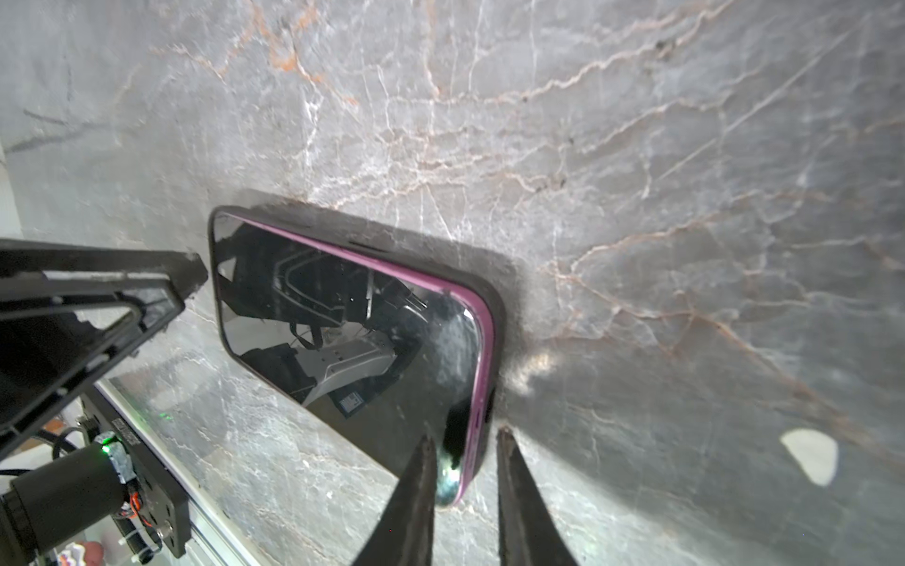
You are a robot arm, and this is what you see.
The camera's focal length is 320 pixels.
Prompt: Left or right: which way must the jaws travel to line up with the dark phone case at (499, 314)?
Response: right

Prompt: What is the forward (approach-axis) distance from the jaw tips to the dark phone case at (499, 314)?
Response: 1.9 cm

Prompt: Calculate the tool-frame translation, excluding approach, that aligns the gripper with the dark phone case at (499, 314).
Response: right 1.2 cm and up 3.3 cm

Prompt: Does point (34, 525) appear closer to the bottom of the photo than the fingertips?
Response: yes

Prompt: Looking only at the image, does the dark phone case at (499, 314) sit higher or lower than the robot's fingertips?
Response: higher

